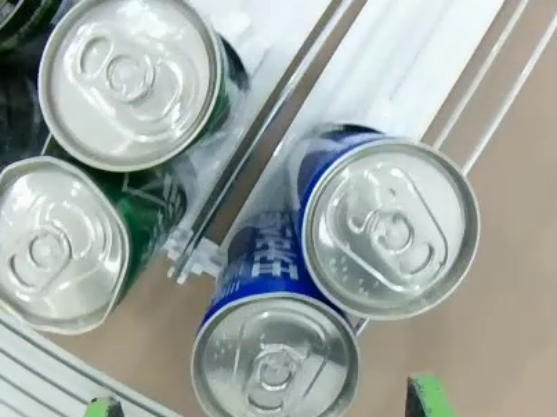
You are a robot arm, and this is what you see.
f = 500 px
What distance separates the spot at x=225, y=366 from the camera, in inches?
=> 5.5 in or so.
Please report the distance between the lens and the spot at x=483, y=71. Use inches.
=> Approximately 10.5 in.
i need the depth for the spot at x=264, y=294
Use inches.
=> About 5.4 in from the camera.
What's the 3D distance the spot at x=264, y=294 to the spot at x=498, y=65, in inches?
=> I'd say 8.4 in.
